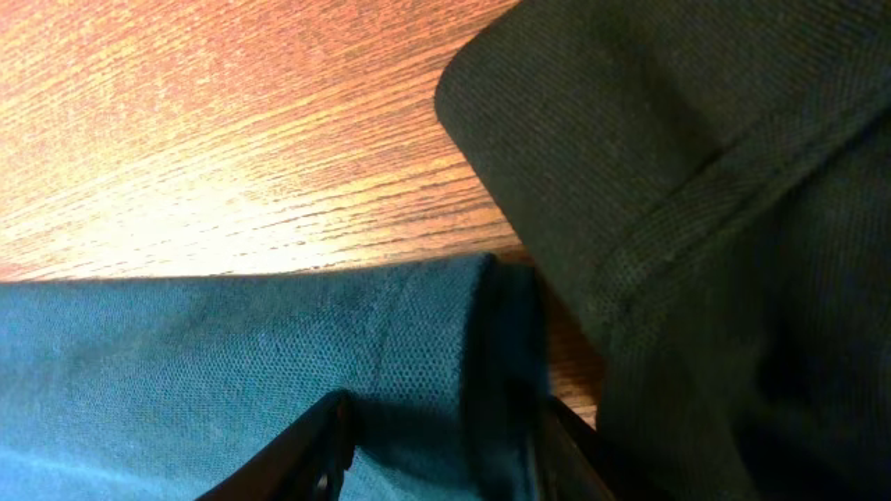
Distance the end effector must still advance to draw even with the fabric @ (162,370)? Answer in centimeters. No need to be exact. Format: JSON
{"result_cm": 3}
